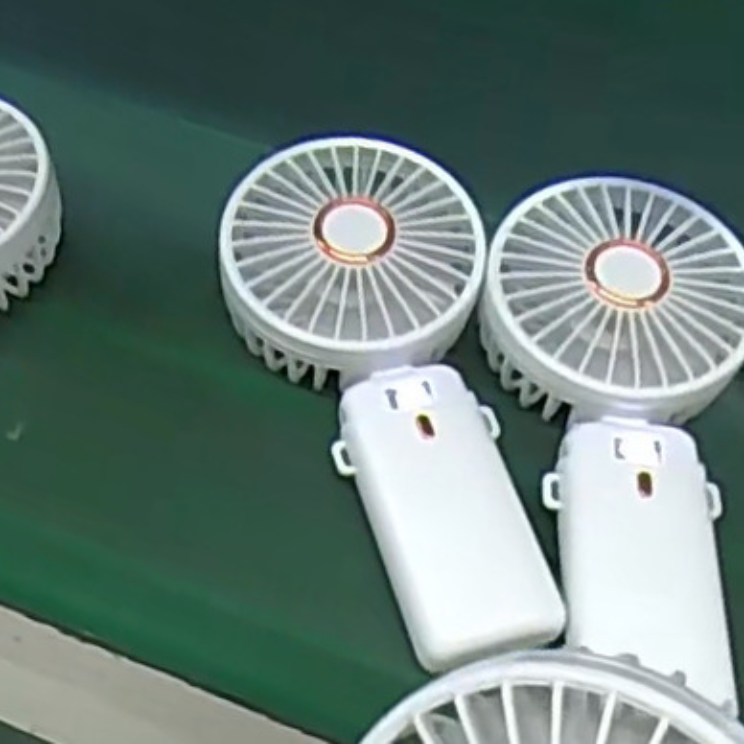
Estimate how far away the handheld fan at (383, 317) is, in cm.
38.6
